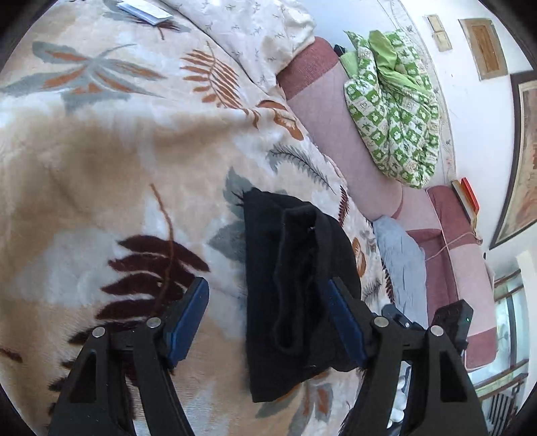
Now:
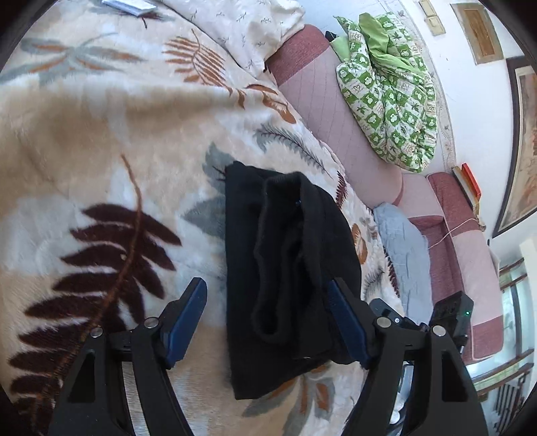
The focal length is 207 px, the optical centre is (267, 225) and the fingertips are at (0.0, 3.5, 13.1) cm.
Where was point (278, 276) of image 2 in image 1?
[292, 298]
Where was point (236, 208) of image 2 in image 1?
[255, 234]
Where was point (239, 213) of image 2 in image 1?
[258, 240]
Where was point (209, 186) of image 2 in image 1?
[229, 212]
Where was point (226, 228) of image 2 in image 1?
[246, 253]
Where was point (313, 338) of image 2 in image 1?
[320, 351]
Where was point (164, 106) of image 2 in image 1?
[189, 134]
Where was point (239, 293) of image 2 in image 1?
[257, 311]
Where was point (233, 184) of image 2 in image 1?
[252, 211]
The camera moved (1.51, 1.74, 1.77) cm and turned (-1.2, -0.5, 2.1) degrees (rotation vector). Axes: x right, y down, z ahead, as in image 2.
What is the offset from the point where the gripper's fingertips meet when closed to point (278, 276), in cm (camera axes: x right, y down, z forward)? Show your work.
In image 1: (292, 298)
Lens distortion: too large to triangulate
Estimated depth ≈ 13.3 cm
Right of the camera = (x - centre x) * depth / focal length = (278 - 267) * 13.3 / 207 = 0.7 cm
Down from the camera = (y - centre y) * depth / focal length = (276 - 225) * 13.3 / 207 = 3.3 cm
Offset = (right, down, depth) - fingertips = (0.7, 3.3, 13.3) - (0.0, 3.5, 13.1) = (0.7, -0.2, 0.2) cm
Is that point where the fingertips would close? yes
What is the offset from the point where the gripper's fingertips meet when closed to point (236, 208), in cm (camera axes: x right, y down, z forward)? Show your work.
In image 1: (255, 234)
Lens distortion: small
Without the rotation = (255, 234) rotated by (1.2, 0.5, -2.1) degrees = (257, 230)
Disparity in y = 230 - 208 = 22 px
Pixels from centre = 230 - 225 = 5 px
Depth = (focal length * move down - pixels from centre * move ahead) / disparity = (207 * 1.74 - 5 * 1.77) / 22 = (360.18 - 8.85) / 22 = 351.33 / 22 = 16.0 cm
Right of the camera = (x - centre x) * depth / focal length = (236 - 267) * 16.0 / 207 = -2.4 cm
Down from the camera = (y - centre y) * depth / focal length = (208 - 225) * 16.0 / 207 = -1.3 cm
Offset = (right, down, depth) - fingertips = (-2.4, -1.3, 16.0) - (0.0, 3.5, 13.1) = (-2.4, -4.8, 2.9) cm
Is that point where the fingertips would close? no
